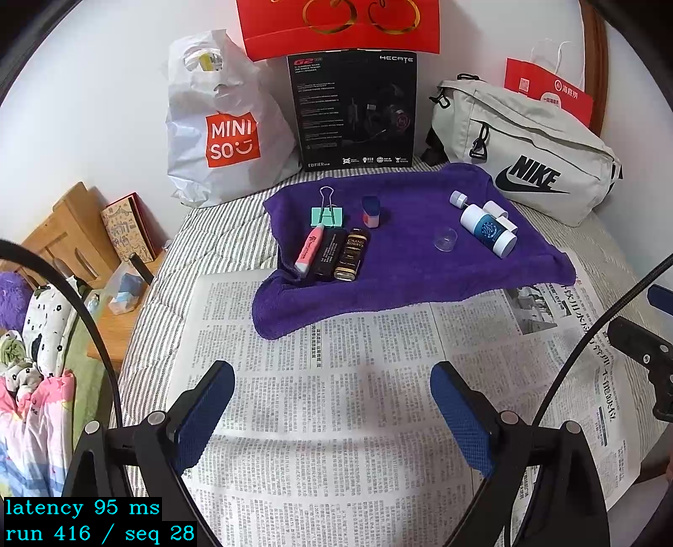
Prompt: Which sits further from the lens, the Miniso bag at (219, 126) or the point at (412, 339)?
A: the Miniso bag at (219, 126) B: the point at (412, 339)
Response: A

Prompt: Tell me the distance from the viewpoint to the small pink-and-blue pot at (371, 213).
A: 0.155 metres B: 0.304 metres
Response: B

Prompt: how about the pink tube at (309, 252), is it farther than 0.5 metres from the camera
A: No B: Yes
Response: A

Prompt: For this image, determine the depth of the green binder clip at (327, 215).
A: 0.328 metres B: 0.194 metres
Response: A

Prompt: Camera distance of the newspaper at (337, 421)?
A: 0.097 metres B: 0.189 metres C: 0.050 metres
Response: B

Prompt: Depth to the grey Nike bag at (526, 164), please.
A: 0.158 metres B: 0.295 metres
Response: B

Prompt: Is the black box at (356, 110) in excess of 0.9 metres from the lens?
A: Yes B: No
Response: B

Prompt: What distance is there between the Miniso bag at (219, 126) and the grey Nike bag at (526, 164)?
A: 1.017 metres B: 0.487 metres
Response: B

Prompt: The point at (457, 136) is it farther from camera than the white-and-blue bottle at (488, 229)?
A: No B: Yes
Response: B

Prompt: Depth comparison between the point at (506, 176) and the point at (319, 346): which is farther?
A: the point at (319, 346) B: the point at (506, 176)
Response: B

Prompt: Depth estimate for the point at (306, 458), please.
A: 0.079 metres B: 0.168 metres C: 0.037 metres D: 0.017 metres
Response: B

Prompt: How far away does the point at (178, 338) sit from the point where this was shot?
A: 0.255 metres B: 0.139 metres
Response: A

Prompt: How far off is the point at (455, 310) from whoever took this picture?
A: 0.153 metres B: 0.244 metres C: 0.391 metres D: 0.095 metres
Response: B

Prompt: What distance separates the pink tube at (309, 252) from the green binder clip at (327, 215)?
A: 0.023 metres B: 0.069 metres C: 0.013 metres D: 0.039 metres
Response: B

